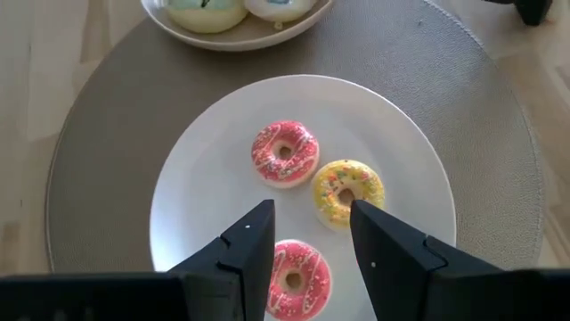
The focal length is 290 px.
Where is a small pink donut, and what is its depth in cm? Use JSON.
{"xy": [283, 169], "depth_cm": 19.6}
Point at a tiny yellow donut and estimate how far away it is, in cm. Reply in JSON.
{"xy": [345, 176], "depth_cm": 18.7}
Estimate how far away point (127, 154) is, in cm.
24.3
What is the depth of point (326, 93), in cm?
21.7
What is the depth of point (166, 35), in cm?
29.0
